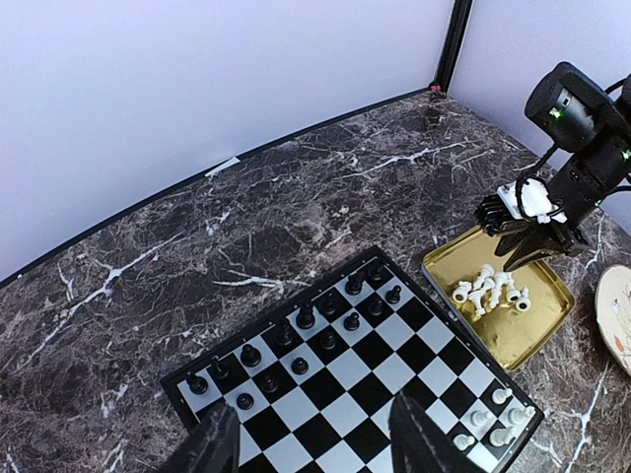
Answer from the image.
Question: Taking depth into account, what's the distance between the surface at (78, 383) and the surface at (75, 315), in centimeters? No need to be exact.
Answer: 9

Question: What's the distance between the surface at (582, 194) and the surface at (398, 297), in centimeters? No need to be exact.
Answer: 22

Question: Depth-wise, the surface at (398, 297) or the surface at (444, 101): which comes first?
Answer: surface at (398, 297)

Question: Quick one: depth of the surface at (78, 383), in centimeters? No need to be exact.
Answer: 28

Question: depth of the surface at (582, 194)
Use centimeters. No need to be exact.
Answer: 25

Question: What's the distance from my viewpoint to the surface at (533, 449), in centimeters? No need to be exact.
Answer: 25

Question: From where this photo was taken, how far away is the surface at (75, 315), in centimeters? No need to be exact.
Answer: 33

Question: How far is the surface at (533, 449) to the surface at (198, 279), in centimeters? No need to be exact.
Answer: 42

